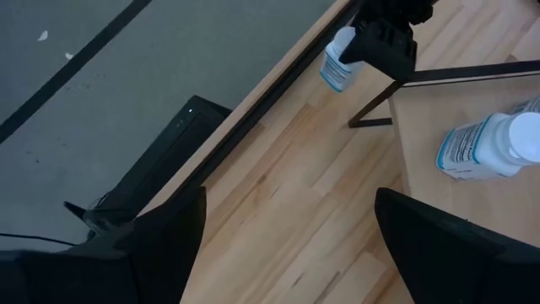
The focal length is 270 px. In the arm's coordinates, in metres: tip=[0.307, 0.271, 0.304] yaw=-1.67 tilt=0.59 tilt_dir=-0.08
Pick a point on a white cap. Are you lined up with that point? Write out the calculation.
White cap: pixel (520, 126)
Where the gripper would land: (282, 216)
Offset right in the picture ≈ 0.175 m
Offset up in the picture ≈ 0.061 m
Picture right, in the arm's axes = (cos(yaw), sin(yaw)) = (cos(-1.67), sin(-1.67)) = (-0.099, -0.995)
Picture up, in the arm's axes = (-sin(yaw), cos(yaw)) = (0.995, -0.099)
Move = offset right * picture right + offset up * picture up = 0.175 * (-0.099, -0.995) + 0.061 * (0.995, -0.099) = (0.043, -0.180) m
Goal = tip + move = (0.307, 0.271) + (0.043, -0.180) = (0.350, 0.091) m
Length of the move = sqrt(0.043^2 + (-0.180)^2) = 0.185 m
Lined up (within 0.02 m)? 0.185 >= 0.02, so no
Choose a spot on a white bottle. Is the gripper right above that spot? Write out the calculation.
White bottle: pixel (490, 147)
Where the gripper would land: (282, 216)
Offset right in the picture ≈ 0.159 m
Offset up in the picture ≈ 0.048 m
Picture right, in the arm's axes = (cos(yaw), sin(yaw)) = (cos(-1.67), sin(-1.67)) = (-0.099, -0.995)
Picture up, in the arm's axes = (-sin(yaw), cos(yaw)) = (0.995, -0.099)
Move = offset right * picture right + offset up * picture up = 0.159 * (-0.099, -0.995) + 0.048 * (0.995, -0.099) = (0.032, -0.163) m
Goal = tip + move = (0.307, 0.271) + (0.032, -0.163) = (0.339, 0.108) m
Length of the move = sqrt(0.032^2 + (-0.163)^2) = 0.166 m
Lined up (within 0.02 m)? 0.166 >= 0.02, so no
